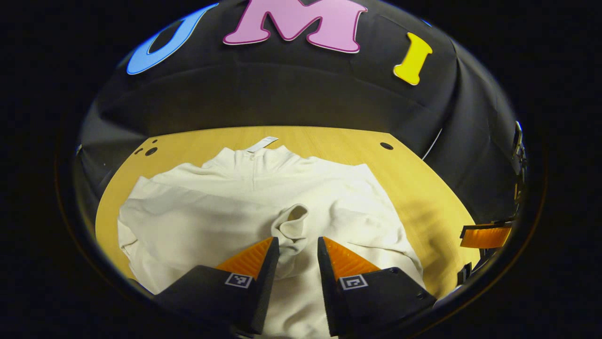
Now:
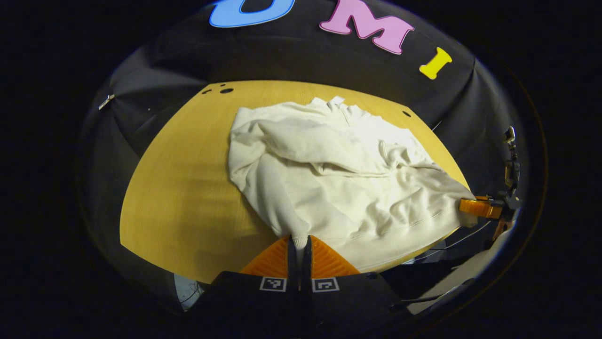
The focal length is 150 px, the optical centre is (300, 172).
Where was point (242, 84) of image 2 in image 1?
[171, 138]
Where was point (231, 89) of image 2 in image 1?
[156, 148]
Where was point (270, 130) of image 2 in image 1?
[129, 214]
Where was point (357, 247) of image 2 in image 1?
out of view
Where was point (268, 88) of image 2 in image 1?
[188, 140]
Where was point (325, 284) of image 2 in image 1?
on the gripper
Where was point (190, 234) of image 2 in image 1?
out of view
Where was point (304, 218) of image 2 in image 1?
out of view
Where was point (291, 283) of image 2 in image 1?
on the gripper
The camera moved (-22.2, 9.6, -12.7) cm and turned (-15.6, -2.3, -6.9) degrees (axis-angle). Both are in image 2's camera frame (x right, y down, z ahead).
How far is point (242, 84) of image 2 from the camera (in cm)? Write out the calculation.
In image 1: (171, 138)
Lens distortion: too large to triangulate
Depth ≈ 49.8 cm
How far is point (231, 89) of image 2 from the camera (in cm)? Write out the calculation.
In image 1: (156, 148)
Lens distortion: too large to triangulate
Depth ≈ 46.3 cm
